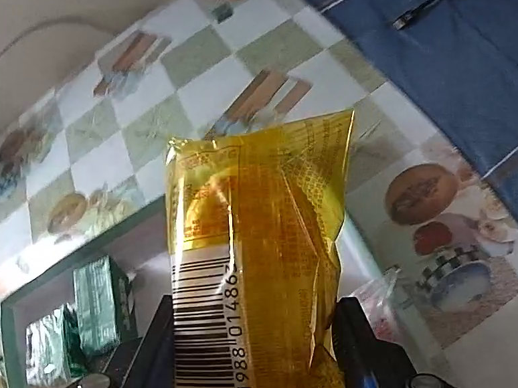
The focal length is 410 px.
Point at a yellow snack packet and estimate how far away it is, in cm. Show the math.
Position in the image: (253, 205)
Endpoints: (172, 293), (336, 289)
Apparent size = sqrt((336 - 172)**2 + (293 - 289)**2) = 164 px
True size ~ 4.4 cm
Distance = focal length * true size / apparent size = 410 * 4.4 / 164 = 11.0 cm
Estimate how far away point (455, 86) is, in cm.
27.8
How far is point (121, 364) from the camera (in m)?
0.083
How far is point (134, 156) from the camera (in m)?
0.357
